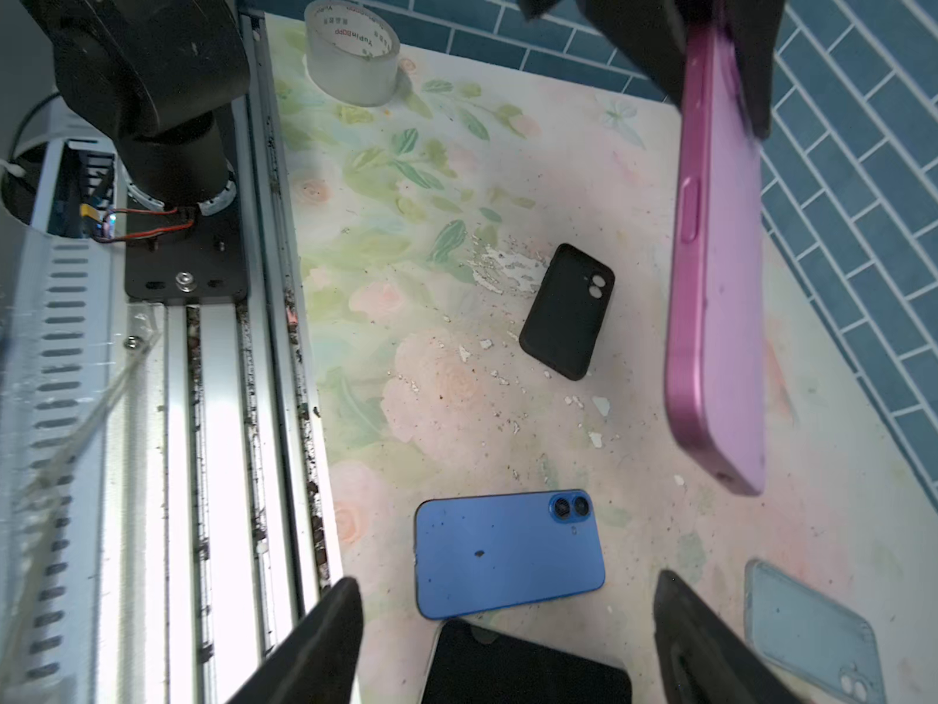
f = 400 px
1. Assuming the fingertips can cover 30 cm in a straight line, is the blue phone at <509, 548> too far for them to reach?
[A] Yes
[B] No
[B]
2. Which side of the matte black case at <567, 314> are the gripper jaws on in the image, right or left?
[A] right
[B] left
[B]
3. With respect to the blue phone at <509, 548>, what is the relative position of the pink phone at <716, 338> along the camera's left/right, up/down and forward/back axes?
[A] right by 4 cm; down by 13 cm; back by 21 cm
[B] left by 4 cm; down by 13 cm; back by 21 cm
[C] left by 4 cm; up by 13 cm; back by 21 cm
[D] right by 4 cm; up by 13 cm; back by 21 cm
[D]
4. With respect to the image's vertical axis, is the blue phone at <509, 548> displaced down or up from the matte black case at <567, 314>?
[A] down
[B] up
[A]
